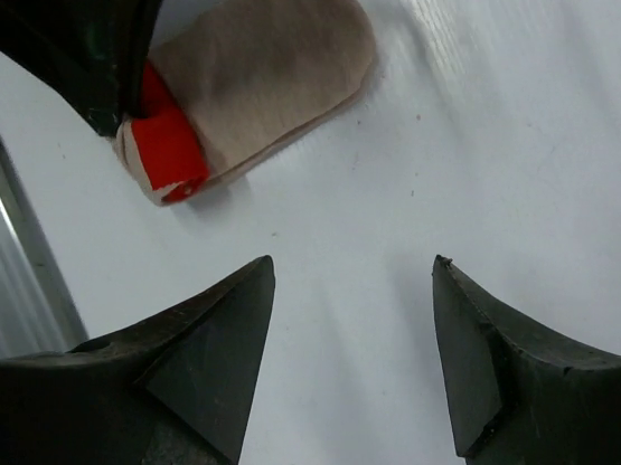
Edge to edge, how wide is the tan sock at pixel (272, 60) in meters? About 0.108 meters across.
What distance is the tan sock at pixel (272, 60) from the camera at in meters? The camera is 0.234 meters from the tan sock at pixel (272, 60).
